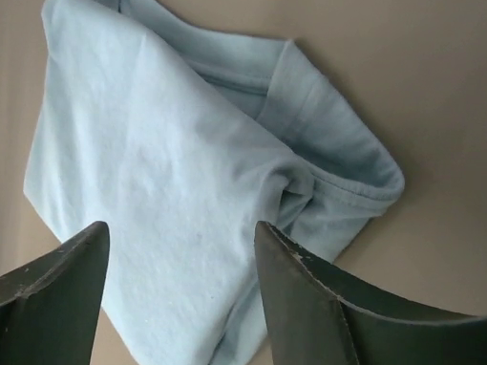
<question>Find: distance between gripper tips and the cloth at pixel [183, 134].</question>
<answer>7.1 centimetres</answer>
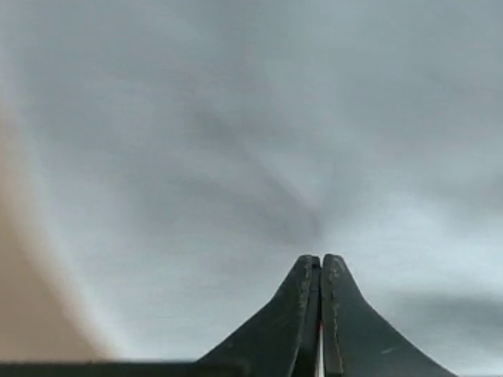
<question>Find: distance between gripper tips and the cloth at pixel [397, 64].</question>
<answer>5.7 centimetres</answer>
